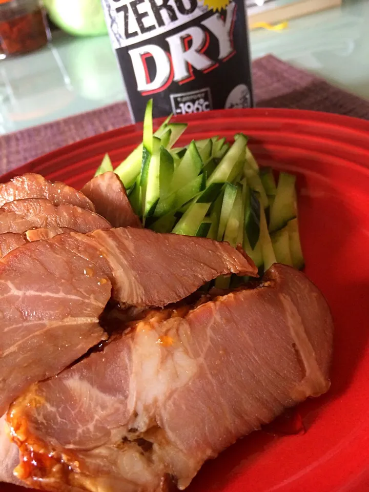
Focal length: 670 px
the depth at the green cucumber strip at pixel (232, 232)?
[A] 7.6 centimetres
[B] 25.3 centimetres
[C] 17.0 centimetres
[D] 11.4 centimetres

[B]

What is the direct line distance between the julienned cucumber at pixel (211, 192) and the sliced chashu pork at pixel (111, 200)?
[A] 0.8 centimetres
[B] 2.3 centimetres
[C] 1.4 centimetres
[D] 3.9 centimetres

[D]

